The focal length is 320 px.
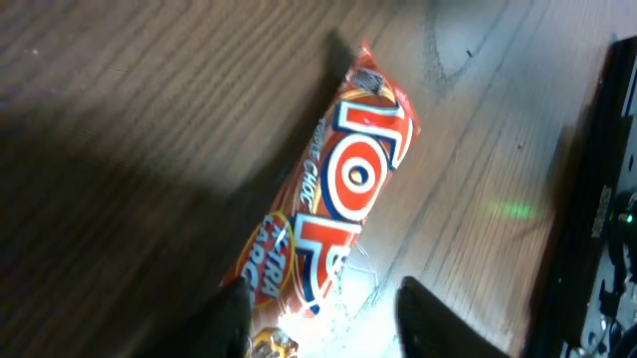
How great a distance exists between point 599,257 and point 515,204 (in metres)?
0.071

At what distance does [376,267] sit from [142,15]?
0.139 m

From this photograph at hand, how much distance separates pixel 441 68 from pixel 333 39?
0.074m

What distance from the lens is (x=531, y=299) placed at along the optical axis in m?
0.231

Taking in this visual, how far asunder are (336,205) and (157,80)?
0.243ft

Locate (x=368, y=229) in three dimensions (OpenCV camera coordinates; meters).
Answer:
(0.023, 0.024, 0.154)

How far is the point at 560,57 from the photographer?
267 mm

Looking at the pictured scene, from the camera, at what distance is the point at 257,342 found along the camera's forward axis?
0.100 meters

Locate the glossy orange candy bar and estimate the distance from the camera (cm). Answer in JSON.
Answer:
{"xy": [354, 179], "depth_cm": 11.5}

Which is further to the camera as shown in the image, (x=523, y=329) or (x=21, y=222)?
(x=523, y=329)

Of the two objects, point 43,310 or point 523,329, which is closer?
point 43,310

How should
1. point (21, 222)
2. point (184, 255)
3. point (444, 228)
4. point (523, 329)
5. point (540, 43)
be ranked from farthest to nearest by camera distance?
point (540, 43), point (523, 329), point (444, 228), point (184, 255), point (21, 222)

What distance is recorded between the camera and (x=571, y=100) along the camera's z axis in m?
0.275

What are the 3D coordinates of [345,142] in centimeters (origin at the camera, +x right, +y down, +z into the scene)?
(0.9, -1.3, 11.7)

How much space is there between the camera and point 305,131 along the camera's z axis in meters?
0.138

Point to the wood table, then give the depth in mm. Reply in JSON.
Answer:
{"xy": [120, 99], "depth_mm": 103}

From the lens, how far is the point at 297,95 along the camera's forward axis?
13.6 centimetres

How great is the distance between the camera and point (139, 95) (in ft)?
0.346

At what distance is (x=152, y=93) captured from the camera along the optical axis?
108 mm
